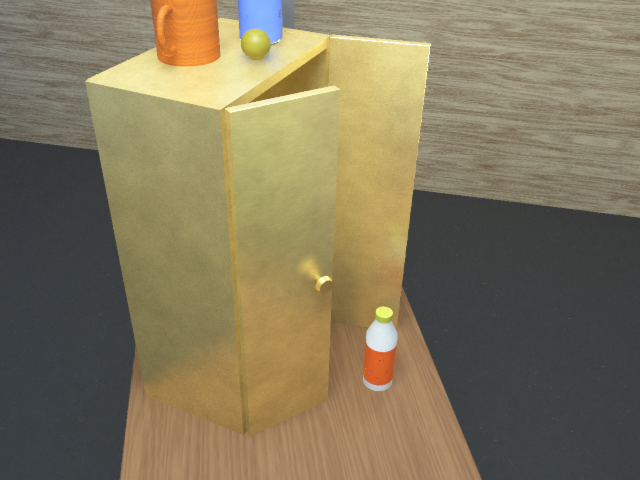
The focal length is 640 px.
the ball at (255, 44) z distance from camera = 89.6 cm
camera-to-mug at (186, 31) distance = 87.0 cm
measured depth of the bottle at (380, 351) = 114.6 cm
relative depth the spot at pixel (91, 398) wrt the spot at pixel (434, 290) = -57.0 cm
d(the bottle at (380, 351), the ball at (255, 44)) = 56.8 cm
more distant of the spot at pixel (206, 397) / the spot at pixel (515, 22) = the spot at pixel (515, 22)
